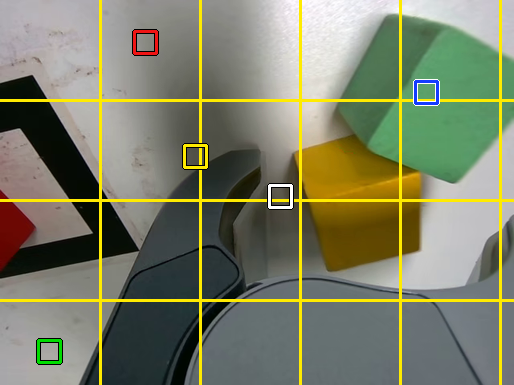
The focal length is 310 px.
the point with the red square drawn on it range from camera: 11.6 cm
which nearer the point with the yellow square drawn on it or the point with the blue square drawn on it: the point with the blue square drawn on it
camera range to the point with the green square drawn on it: 22.9 cm
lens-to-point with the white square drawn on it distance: 15.9 cm
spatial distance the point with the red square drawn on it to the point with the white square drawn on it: 9.0 cm
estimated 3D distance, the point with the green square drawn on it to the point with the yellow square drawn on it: 20.1 cm
